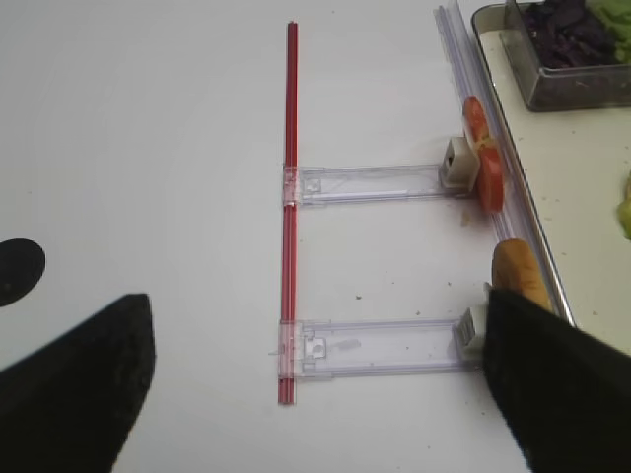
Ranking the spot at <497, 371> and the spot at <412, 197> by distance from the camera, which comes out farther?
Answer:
the spot at <412, 197>
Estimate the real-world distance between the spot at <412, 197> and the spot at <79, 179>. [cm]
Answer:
approximately 28.6 cm
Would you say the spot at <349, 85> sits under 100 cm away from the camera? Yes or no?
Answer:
yes
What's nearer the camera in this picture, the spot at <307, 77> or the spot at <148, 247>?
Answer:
the spot at <148, 247>
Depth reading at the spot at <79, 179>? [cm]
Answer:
approximately 42.3 cm
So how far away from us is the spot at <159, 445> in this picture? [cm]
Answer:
approximately 30.2 cm
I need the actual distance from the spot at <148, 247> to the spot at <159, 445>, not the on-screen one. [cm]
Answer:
approximately 14.6 cm
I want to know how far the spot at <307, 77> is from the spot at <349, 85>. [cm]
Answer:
approximately 4.4 cm
